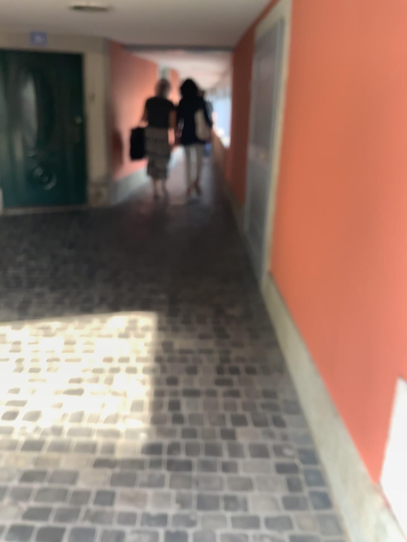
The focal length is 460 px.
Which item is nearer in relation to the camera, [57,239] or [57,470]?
[57,470]

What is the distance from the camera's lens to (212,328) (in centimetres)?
301

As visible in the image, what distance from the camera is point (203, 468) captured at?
1888 millimetres

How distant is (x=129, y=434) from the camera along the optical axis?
6.74 ft

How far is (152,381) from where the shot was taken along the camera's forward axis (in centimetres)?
244

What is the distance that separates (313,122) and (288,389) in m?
1.37

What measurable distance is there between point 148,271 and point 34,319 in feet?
3.64

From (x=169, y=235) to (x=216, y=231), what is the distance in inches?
20.8

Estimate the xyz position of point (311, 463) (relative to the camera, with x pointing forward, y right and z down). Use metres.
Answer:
(1.93, 0.45, 0.83)

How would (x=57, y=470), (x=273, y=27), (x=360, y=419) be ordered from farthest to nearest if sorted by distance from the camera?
(x=273, y=27) → (x=57, y=470) → (x=360, y=419)

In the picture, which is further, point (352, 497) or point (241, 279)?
point (241, 279)

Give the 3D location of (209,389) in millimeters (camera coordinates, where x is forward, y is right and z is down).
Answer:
(2387, 37, 644)

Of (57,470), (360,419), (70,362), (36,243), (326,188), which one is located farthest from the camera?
(36,243)

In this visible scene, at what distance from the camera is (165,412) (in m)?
2.20

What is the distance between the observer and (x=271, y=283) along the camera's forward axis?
10.8ft

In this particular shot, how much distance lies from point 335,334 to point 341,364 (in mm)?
141

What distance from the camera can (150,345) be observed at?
2.78 m

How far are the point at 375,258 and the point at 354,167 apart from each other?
0.40 m

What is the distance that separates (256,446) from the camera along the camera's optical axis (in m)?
2.01

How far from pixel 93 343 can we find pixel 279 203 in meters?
1.52

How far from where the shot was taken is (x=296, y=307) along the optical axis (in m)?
2.60

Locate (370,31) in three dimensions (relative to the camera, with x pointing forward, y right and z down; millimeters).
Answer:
(1592, 579, -804)

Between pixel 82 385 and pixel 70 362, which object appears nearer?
pixel 82 385
